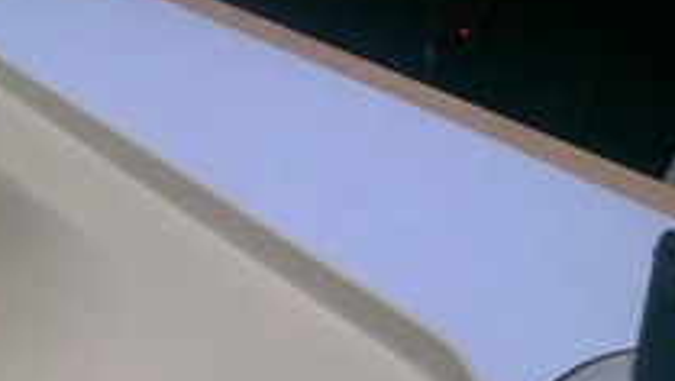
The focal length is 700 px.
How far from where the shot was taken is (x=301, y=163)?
35.4 centimetres

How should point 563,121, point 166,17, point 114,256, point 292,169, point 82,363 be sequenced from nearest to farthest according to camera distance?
point 82,363 → point 114,256 → point 292,169 → point 166,17 → point 563,121

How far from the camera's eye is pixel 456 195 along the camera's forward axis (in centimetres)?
35.8

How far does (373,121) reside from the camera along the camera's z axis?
42.0cm

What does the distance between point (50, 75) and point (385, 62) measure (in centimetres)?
143.8

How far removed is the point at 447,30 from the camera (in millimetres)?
2053

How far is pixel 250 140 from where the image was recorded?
0.36 m

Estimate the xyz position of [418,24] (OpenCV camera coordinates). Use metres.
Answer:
(0.193, -0.418, 1.830)

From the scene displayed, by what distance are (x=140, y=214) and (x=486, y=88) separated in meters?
1.82

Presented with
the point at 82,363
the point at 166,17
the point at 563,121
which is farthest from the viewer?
the point at 563,121

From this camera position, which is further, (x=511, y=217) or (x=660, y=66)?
(x=660, y=66)

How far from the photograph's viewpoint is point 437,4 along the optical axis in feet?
6.31

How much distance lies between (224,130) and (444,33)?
176.2 cm

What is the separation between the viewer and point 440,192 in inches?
14.03

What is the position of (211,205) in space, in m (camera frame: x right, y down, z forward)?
(-0.051, 0.006, 0.280)

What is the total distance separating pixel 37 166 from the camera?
11.51 inches

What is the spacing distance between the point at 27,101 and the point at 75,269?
0.464 feet

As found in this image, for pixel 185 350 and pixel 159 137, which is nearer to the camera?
pixel 185 350

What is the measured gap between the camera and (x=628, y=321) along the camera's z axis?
29.3cm

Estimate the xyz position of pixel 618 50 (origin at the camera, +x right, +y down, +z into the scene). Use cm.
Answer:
(62.8, -31.9, 172.6)

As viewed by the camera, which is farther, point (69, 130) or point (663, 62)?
point (663, 62)

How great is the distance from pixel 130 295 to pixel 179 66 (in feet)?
0.79

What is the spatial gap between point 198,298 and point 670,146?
163.1 centimetres
